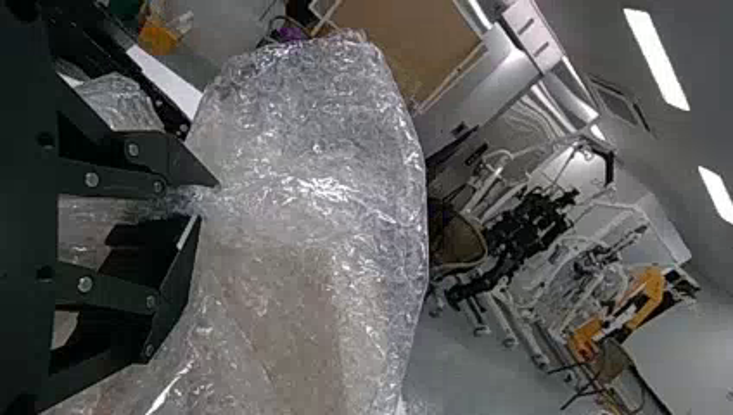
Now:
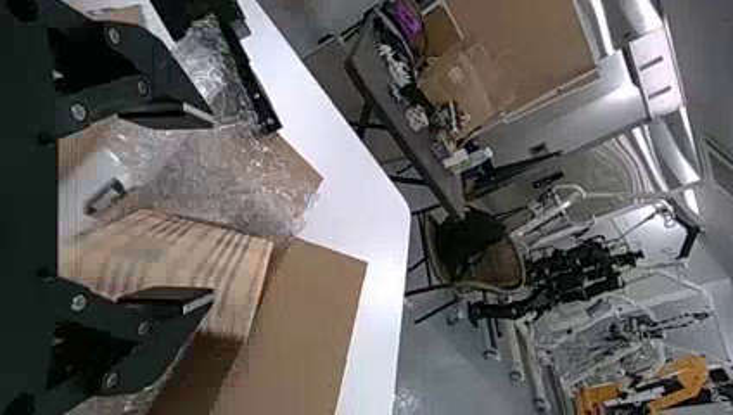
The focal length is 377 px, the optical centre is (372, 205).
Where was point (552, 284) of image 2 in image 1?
[512, 244]
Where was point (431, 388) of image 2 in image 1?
[437, 383]
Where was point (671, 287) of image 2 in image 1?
[610, 214]
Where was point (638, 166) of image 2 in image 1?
[546, 118]
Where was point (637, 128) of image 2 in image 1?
[534, 86]
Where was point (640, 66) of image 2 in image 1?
[518, 31]
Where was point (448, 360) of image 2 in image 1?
[444, 350]
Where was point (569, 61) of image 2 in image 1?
[457, 42]
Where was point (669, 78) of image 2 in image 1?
[544, 34]
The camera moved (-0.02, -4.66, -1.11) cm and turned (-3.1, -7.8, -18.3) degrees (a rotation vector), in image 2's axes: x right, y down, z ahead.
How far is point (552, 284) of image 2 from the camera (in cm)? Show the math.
Match in image 1: (512, 244)
Lens distortion: small
Corrected for the turn = (512, 244) rotated by (3.1, 7.8, 18.3) degrees = (554, 278)
Shift in y = 278 - 284 = -6 px, too small to triangulate
Depth by eye ~ 290.1 cm
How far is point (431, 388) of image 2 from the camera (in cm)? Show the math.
Match in image 1: (437, 383)
Lens distortion: small
Corrected for the turn = (437, 383) rotated by (3.1, 7.8, 18.3) degrees = (431, 382)
Shift in y = 382 - 388 = -6 px, too small to triangulate
Depth by eye ~ 238.4 cm
